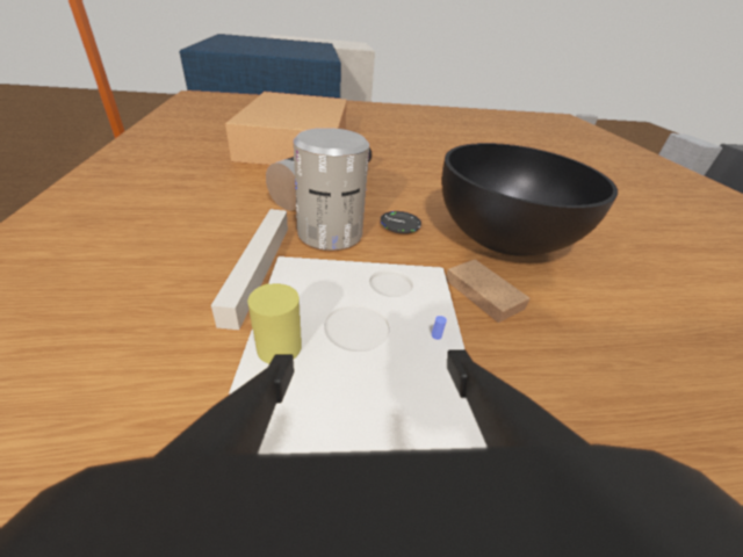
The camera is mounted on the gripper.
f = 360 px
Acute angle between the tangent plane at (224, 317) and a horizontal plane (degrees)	90°
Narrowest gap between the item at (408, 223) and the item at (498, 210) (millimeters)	34mm
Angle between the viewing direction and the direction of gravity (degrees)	52°
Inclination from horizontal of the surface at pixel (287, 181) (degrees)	90°
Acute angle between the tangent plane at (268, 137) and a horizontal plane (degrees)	90°
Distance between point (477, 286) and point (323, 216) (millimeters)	165mm
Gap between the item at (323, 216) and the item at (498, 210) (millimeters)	88mm
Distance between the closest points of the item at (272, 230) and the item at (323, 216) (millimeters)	13mm
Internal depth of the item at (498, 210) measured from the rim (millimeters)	81mm
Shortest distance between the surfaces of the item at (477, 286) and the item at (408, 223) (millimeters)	84mm
